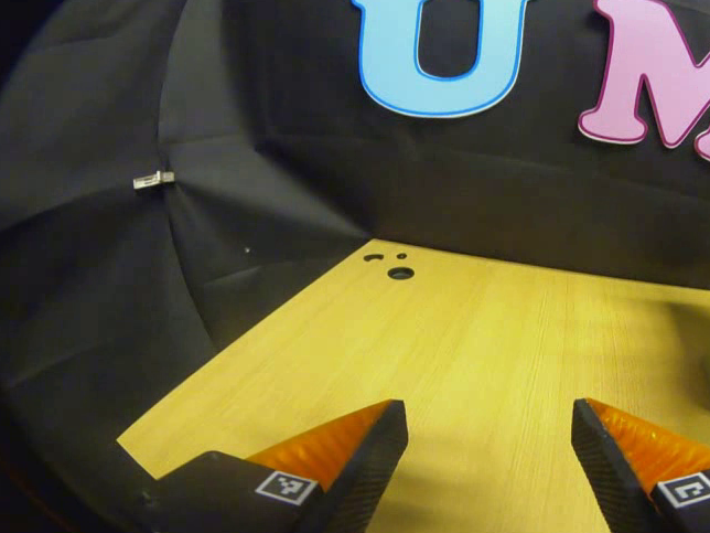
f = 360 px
the point at 527,93 observed depth	0.45 meters.
the point at 309,146 observed depth	0.71 meters.
the point at 222,243 observed depth	0.80 meters.
the point at 632,83 observed depth	0.35 meters.
the point at 221,135 observed depth	0.72 meters.
the point at 443,130 observed depth	0.56 meters.
depth reading for the point at 439,248	0.73 meters.
